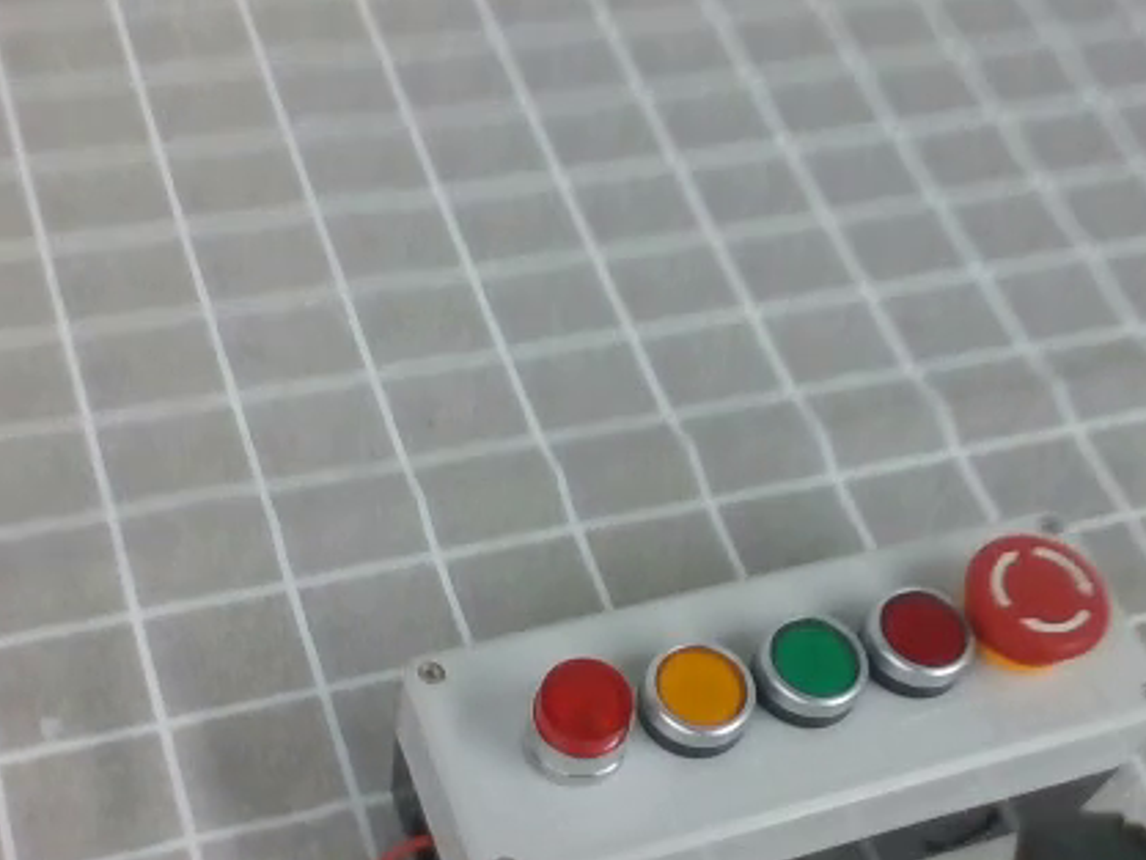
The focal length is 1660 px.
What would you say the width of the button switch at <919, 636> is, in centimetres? 2.9 centimetres
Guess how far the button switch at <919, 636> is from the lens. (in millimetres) 442 millimetres
